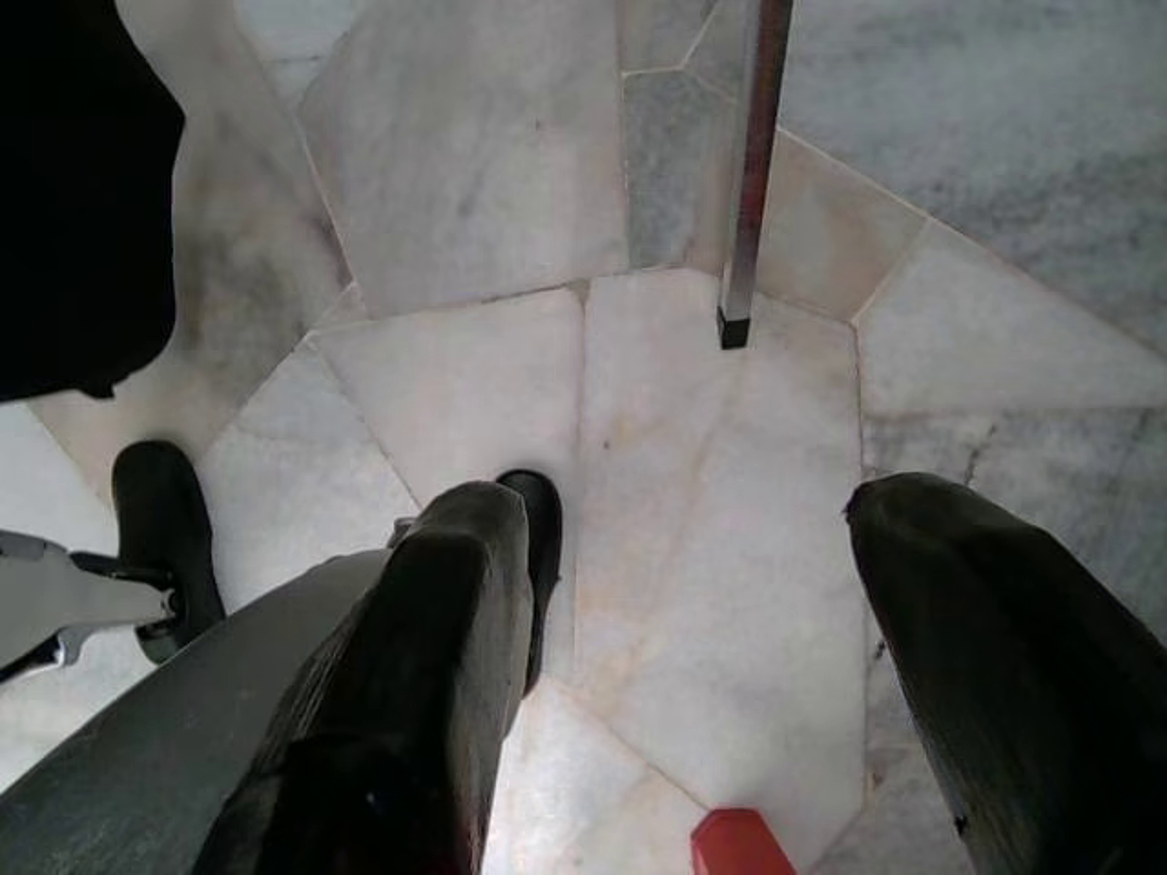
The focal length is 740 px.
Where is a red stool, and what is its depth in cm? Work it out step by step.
Pixel: (735, 843)
Opposite edges: (691, 842), (777, 842)
Size in pixels = 777 - 691 = 86 px
Actual size ≈ 7.1 cm
Distance from the camera = focal length · actual size / size in pixels = 740 · 7.1 / 86 = 61.1 cm
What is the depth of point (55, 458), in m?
0.65
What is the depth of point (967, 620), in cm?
7.1
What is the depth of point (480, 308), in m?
0.64
